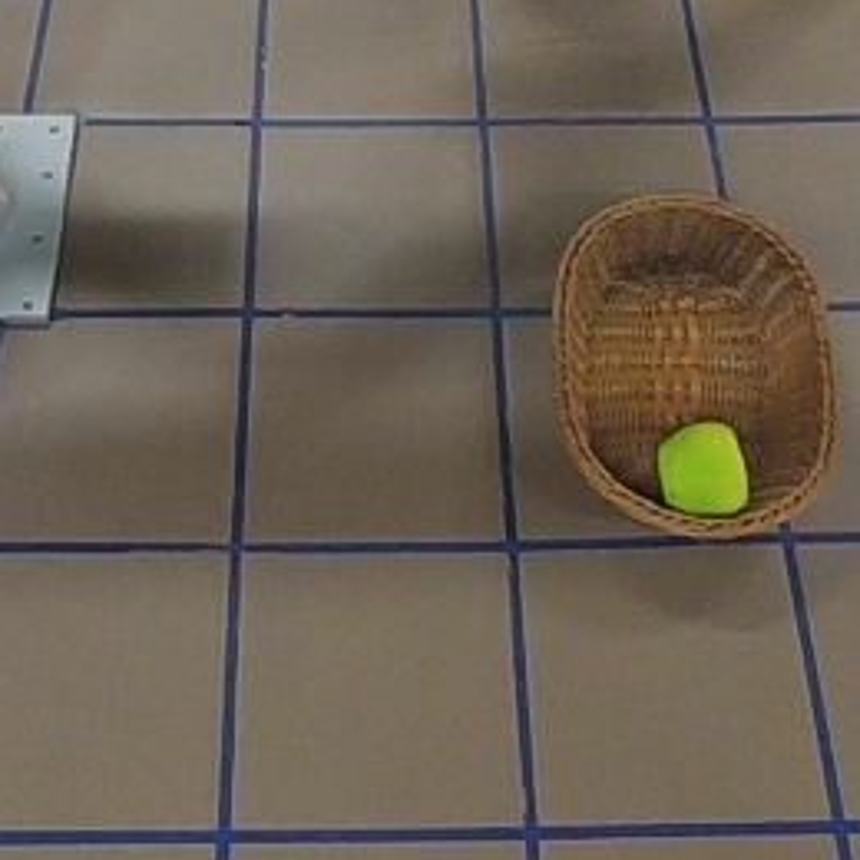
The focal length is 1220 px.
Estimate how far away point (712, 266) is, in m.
1.181
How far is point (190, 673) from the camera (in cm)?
100.7
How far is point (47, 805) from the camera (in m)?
0.955
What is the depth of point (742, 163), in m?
1.264
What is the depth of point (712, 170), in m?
1.263
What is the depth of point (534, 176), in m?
1.261
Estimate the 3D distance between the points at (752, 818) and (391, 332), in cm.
52.2
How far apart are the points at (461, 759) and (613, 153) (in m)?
0.642
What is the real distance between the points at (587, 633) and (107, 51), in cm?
80.7
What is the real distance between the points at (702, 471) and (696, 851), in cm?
29.4
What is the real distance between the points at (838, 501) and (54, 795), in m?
0.708
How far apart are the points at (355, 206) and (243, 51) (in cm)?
24.7
